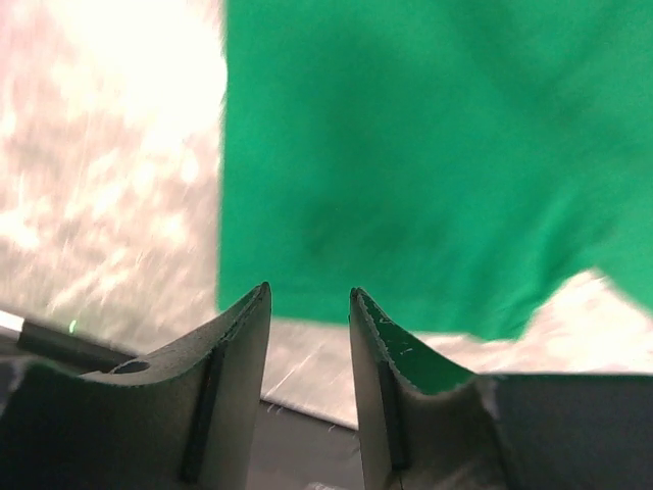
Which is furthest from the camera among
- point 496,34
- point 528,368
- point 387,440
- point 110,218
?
point 528,368

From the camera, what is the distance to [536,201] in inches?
7.07

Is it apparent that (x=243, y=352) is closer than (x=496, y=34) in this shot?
Yes

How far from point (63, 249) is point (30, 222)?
1.8 centimetres

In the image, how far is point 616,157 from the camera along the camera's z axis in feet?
0.56

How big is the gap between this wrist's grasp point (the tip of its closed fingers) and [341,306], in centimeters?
6.5

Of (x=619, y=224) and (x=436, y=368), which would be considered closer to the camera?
(x=436, y=368)

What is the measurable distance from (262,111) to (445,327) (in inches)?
5.93

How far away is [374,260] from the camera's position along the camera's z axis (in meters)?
0.20

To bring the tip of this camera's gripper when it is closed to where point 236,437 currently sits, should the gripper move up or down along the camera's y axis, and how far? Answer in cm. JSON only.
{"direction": "down", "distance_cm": 2.9}

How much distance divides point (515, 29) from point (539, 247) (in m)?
0.10

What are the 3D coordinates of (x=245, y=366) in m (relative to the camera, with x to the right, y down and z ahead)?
(-0.021, 0.032, 0.106)

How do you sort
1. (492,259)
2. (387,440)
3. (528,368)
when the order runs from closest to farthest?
(387,440) < (492,259) < (528,368)

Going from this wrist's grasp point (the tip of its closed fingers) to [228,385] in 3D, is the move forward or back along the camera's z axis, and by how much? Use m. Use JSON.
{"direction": "back", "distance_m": 0.061}

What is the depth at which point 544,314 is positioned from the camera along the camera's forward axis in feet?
0.73

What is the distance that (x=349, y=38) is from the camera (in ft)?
0.46

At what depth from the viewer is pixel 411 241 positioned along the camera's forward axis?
190 millimetres

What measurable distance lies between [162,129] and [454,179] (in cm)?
12.2

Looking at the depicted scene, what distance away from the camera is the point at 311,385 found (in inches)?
9.72

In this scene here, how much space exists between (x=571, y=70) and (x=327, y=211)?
109 mm

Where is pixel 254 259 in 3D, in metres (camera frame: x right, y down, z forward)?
(-0.034, 0.006, 0.191)

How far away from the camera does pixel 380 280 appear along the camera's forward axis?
20.2cm

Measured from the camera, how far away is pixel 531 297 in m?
0.21

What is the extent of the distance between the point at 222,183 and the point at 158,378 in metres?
0.12

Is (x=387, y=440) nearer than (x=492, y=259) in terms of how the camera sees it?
Yes

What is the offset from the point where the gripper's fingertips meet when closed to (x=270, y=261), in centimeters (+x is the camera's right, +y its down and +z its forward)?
(-2.0, -1.1, 4.3)

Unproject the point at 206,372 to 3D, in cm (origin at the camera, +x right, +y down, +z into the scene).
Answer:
(-2.2, 2.3, 7.5)
